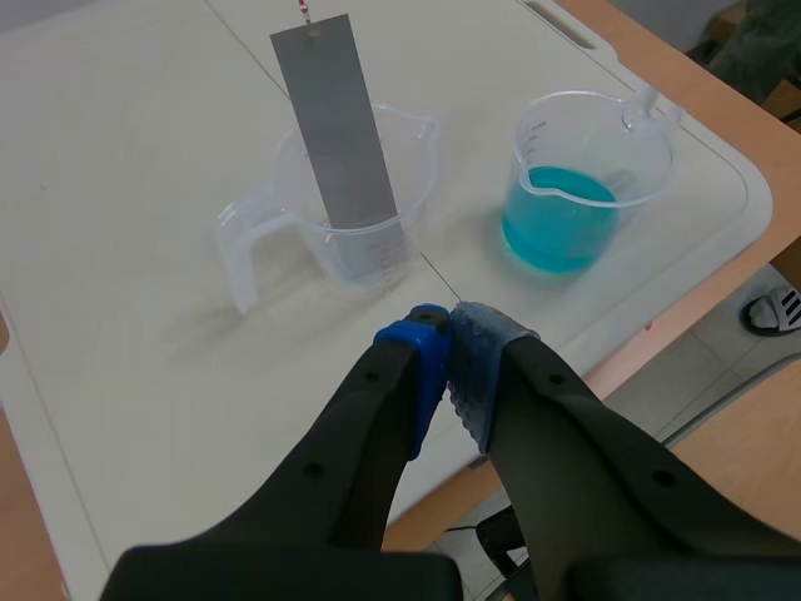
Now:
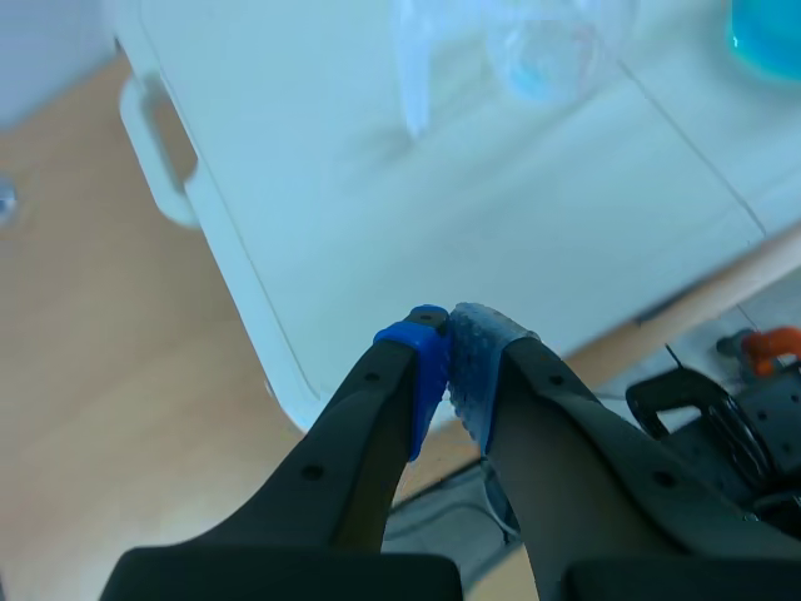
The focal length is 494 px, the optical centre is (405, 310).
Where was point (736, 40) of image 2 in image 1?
[507, 242]
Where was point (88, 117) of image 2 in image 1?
out of view
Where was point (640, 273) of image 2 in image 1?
[449, 442]
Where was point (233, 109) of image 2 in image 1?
[52, 287]
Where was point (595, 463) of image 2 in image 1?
on the gripper
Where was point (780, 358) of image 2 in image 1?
hidden
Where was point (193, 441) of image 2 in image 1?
out of view
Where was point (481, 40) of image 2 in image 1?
[304, 232]
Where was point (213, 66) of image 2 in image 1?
[34, 243]
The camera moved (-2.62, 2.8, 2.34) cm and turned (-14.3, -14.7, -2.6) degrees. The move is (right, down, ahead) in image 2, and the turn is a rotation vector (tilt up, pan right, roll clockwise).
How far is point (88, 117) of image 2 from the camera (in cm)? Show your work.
Same point in image 1: out of view, so can't triangulate
Depth ~ 68.1 cm
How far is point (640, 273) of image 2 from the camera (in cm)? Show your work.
Same point in image 1: (449, 442)
Lens distortion: small
Without the rotation = (449, 442) rotated by (14.3, 14.7, 2.6) degrees = (576, 324)
Disparity in x = 576 - 640 = -64 px
Pixels from centre = 576 - 405 = 171 px
Depth = (focal length * move right - pixels from centre * move ahead) / disparity = (494 * (-2.62) - 171 * 2.34) / (-64) = (-1294.28 - 400.14) / (-64) = -1694.42 / (-64) = 26.5 cm
